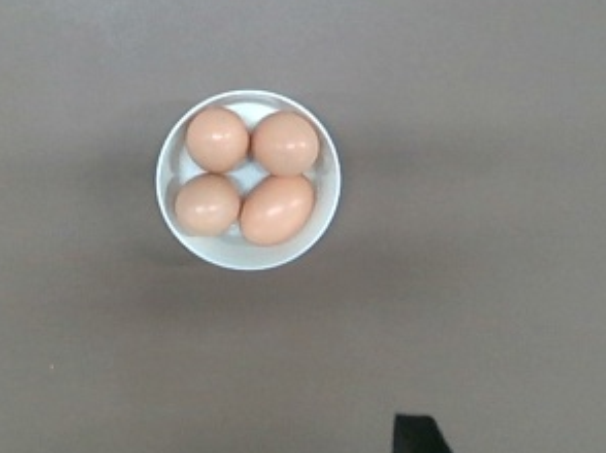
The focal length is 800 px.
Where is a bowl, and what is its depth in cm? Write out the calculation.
Location: (227, 250)
Opposite edges: (155, 181), (339, 181)
Span in pixels = 339 − 155 = 184 px
Actual span ≈ 12.1 cm
Depth = focal length × actual span / span in pixels = 800 × 12.1 / 184 = 52.6 cm
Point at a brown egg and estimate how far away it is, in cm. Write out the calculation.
Location: (275, 211)
Opposite edges: (242, 211), (312, 211)
Span in pixels = 312 − 242 = 70 px
Actual span ≈ 4.6 cm
Depth = focal length × actual span / span in pixels = 800 × 4.6 / 70 = 52.6 cm
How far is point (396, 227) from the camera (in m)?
0.57
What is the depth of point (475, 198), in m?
0.56
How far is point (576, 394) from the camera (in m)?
0.58
